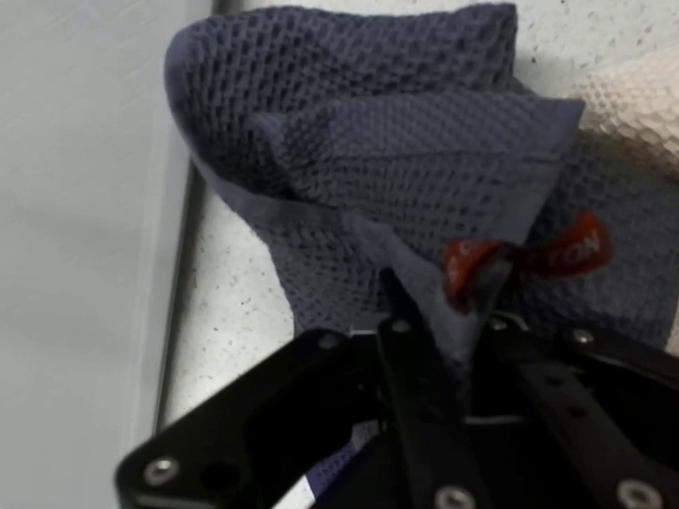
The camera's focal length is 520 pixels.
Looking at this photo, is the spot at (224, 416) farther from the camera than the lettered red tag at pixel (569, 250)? Nope.
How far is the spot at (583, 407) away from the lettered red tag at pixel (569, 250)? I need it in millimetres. Just about 67 mm.
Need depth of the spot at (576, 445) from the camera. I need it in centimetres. It's about 8.1 cm away.
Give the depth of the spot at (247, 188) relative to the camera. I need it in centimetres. Close to 16.3 cm.
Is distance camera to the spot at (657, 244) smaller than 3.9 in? Nope.
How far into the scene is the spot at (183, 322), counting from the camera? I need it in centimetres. Looks like 24.6 cm.
